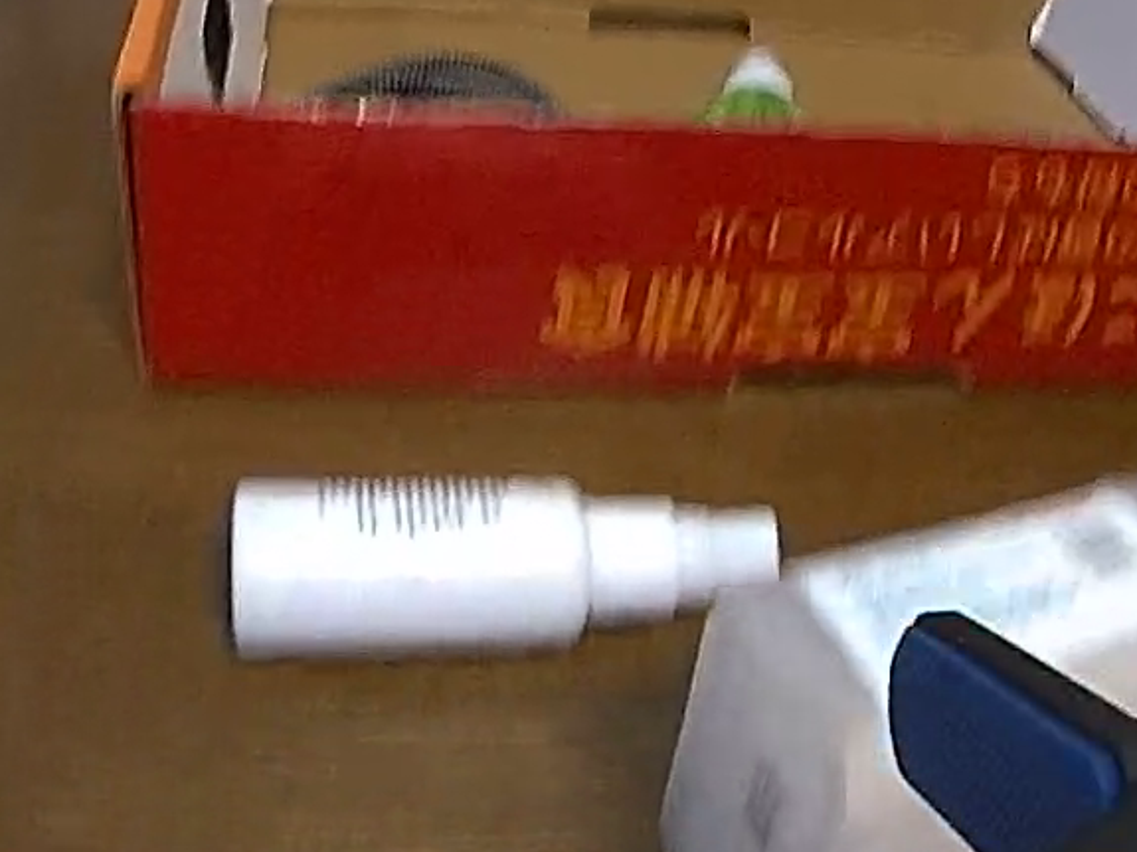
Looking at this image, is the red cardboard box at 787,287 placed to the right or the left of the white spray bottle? right
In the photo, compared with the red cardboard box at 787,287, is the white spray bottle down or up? down
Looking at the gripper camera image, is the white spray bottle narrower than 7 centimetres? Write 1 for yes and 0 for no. 1
